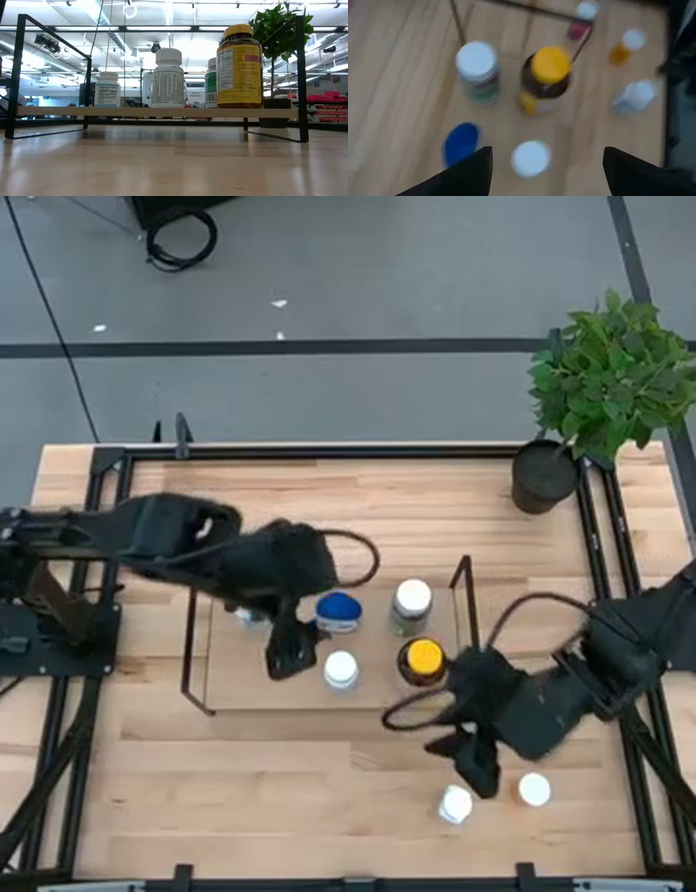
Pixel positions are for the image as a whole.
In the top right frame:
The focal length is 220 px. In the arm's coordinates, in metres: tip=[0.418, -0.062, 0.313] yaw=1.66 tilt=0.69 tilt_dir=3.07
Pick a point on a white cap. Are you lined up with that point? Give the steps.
White cap: pixel (530, 159)
Where the gripper would land, going straight down: (516, 184)
Gap right in the image ≈ 0.012 m
Gap up in the image ≈ 0.027 m
Image right, in the arm's axes = (cos(yaw), sin(yaw)) = (cos(1.66), sin(1.66)) = (-0.089, 0.996)
Image up, in the arm's axes = (-sin(yaw), cos(yaw)) = (-0.996, -0.089)
Move = gap right × image right + gap up × image up = 0.012 × (-0.089, 0.996) + 0.027 × (-0.996, -0.089) = (-0.028, 0.010) m
Goal = tip + move = (0.418, -0.062) + (-0.028, 0.010) = (0.390, -0.052) m
Length of the move = √((-0.028)² + 0.010²) = 0.030 m
Lined up (within 0.02 m)? 0.030 ≥ 0.02, so no
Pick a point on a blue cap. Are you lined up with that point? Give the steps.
Blue cap: pixel (461, 145)
Where the gripper would land, going straight down: (516, 184)
Gap right in the image ≈ -0.077 m
Gap up in the image ≈ 0.042 m
Image right, in the arm's axes = (cos(yaw), sin(yaw)) = (cos(1.66), sin(1.66)) = (-0.089, 0.996)
Image up, in the arm's axes = (-sin(yaw), cos(yaw)) = (-0.996, -0.089)
Move = gap right × image right + gap up × image up = -0.077 × (-0.089, 0.996) + 0.042 × (-0.996, -0.089) = (-0.035, -0.080) m
Goal = tip + move = (0.418, -0.062) + (-0.035, -0.080) = (0.383, -0.142) m
Length of the move = √((-0.035)² + (-0.080)²) = 0.087 m
Lined up (within 0.02 m)? 0.087 ≥ 0.02, so no
